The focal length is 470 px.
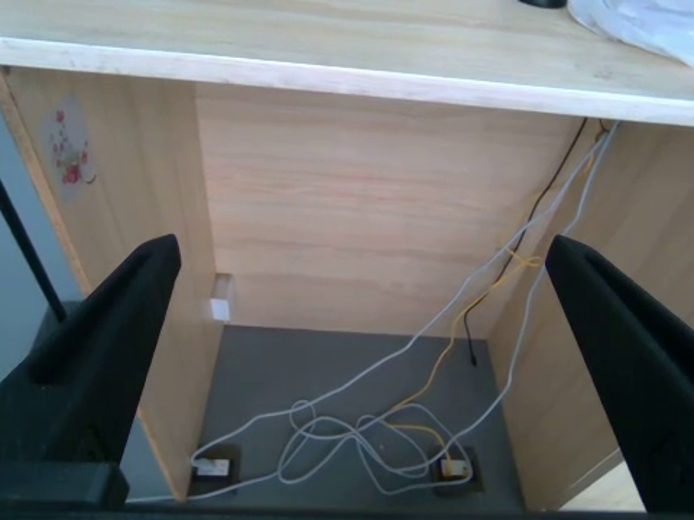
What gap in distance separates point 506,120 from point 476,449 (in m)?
0.741

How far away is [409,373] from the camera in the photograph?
1212 millimetres

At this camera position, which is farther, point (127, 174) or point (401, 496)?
point (401, 496)

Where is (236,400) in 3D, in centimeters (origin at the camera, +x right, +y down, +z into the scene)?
(-26.3, 33.6, 111.6)

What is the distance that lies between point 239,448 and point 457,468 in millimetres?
497

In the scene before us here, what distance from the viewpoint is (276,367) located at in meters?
1.179

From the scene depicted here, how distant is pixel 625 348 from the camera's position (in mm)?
98

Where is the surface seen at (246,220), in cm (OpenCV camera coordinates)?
(-21.5, -8.2, 101.3)

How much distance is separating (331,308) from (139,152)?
71.8 cm

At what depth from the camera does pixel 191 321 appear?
3.013 feet

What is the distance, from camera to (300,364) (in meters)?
1.192

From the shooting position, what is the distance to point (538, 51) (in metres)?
0.370

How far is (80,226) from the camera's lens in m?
0.465

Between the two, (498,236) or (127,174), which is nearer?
(127,174)

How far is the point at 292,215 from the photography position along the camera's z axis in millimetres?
1005

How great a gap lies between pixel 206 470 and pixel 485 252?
777 mm

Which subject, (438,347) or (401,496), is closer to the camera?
(401,496)

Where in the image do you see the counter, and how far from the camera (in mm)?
[304, 49], 325 mm
